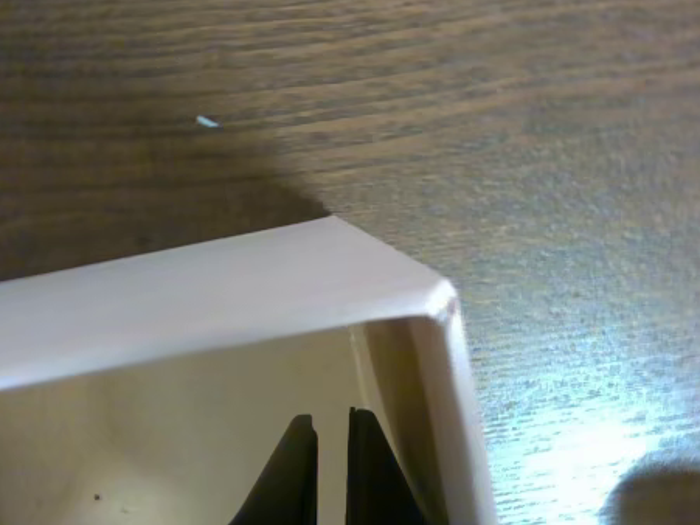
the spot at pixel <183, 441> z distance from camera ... 15.0 centimetres
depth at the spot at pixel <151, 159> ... 13.7 centimetres
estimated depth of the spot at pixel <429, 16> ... 14.1 centimetres
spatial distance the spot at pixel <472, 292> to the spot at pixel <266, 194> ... 6.8 centimetres
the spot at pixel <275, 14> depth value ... 13.6 centimetres
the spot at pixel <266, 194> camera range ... 14.2 centimetres
